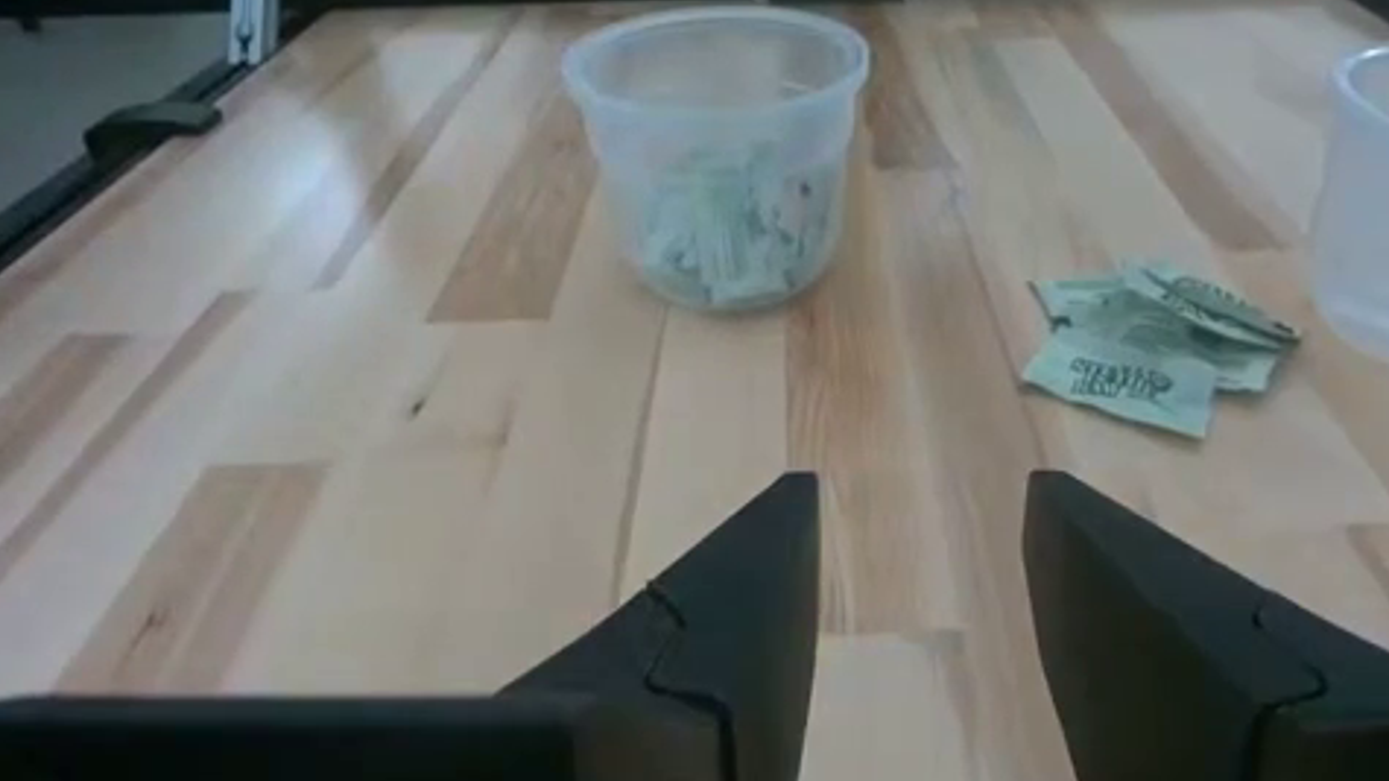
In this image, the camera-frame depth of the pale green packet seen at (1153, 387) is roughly 31.3 centimeters.
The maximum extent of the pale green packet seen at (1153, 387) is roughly 5.9 centimeters.
